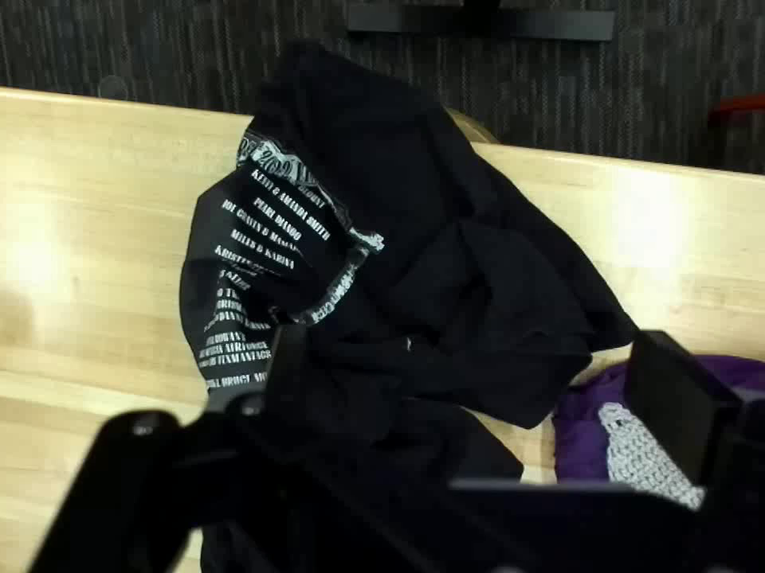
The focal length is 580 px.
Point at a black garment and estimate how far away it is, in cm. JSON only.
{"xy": [368, 237], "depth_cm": 42.4}
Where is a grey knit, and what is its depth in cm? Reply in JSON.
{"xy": [641, 466], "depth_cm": 43.4}
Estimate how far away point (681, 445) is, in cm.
13.4
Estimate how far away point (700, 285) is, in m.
0.460
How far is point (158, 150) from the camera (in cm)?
50.4
